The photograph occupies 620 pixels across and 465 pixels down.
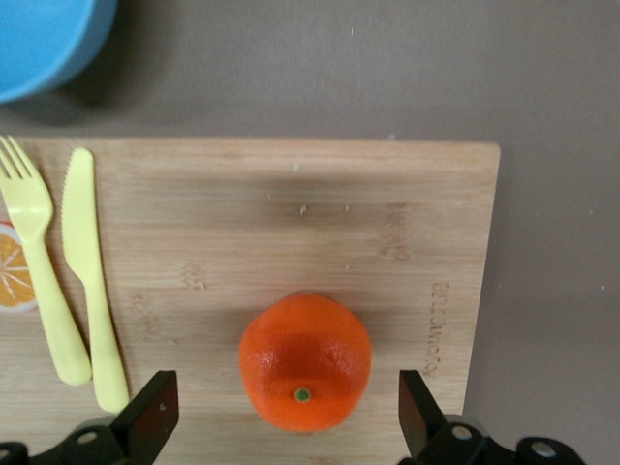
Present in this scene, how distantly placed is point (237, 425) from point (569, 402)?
0.241 metres

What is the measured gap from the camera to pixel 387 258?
0.228 meters

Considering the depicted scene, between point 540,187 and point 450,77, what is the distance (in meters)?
0.088

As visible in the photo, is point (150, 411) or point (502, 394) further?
point (502, 394)

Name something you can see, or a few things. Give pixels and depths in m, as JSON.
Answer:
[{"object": "cutting board", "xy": [290, 233], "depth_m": 0.224}, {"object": "orange", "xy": [304, 361], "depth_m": 0.189}]

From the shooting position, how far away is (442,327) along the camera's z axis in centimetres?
24.1

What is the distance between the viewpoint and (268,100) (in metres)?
0.216

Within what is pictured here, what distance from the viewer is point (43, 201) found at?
213mm

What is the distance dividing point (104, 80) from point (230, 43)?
0.247 feet

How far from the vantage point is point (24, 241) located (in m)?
0.217

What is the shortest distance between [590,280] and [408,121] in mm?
162

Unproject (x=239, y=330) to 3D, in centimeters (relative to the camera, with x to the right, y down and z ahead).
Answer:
(-4.7, 6.1, 24.3)

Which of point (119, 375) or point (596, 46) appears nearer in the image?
point (596, 46)

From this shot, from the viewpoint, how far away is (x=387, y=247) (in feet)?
0.742

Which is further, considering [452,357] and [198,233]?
[452,357]

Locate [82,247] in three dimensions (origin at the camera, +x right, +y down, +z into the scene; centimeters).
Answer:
(-13.8, 0.7, 22.3)

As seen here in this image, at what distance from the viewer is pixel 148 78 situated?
21.2 centimetres

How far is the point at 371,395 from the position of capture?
0.256 metres
